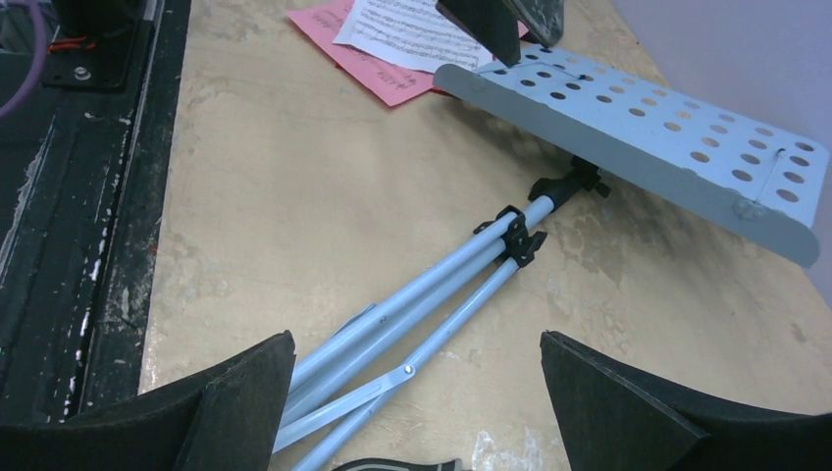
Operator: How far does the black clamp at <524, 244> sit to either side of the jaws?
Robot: I'd say 9.6cm to the right.
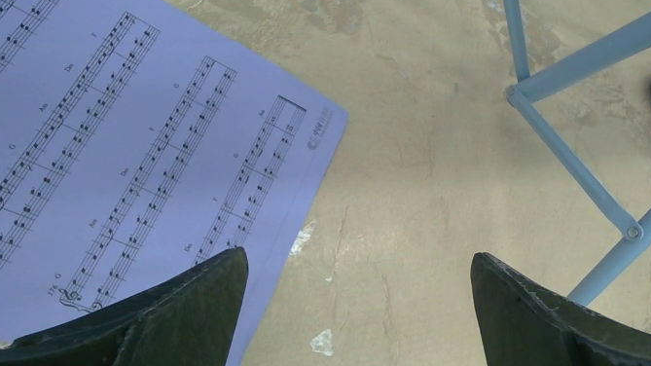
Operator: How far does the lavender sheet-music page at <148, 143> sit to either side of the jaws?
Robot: I'd say 13.3cm to the left.
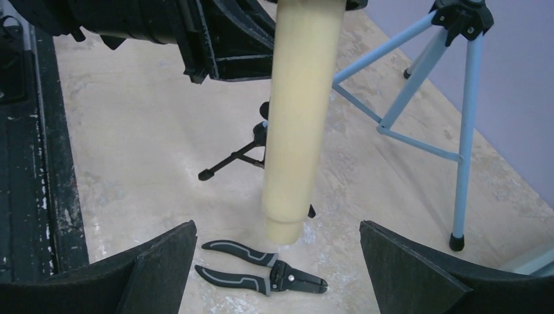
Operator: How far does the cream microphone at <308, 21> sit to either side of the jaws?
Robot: I'd say 1.5cm to the right.
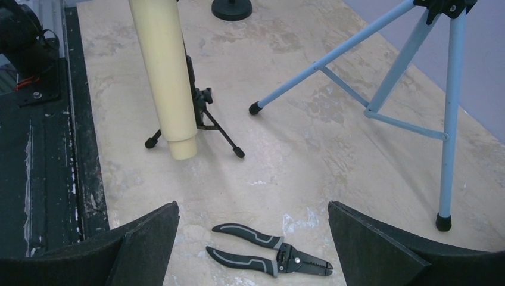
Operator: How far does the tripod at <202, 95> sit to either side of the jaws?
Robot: I'd say 7.9cm to the left.
